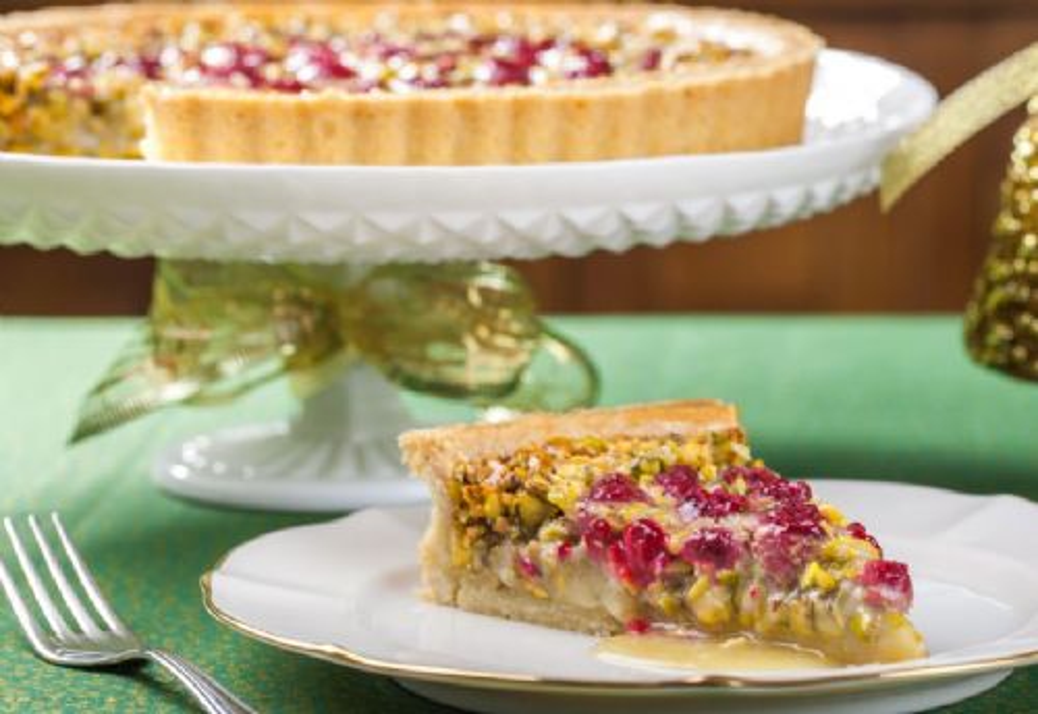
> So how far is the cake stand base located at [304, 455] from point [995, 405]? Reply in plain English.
That's roughly 21cm.
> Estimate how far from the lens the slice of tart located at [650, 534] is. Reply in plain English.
Maybe 77cm.
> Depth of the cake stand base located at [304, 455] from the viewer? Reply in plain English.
That's 96cm.
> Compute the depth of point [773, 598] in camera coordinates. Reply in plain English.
I'd say 75cm.
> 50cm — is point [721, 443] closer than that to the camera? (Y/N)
N
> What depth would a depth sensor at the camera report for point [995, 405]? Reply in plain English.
It's roughly 102cm from the lens.
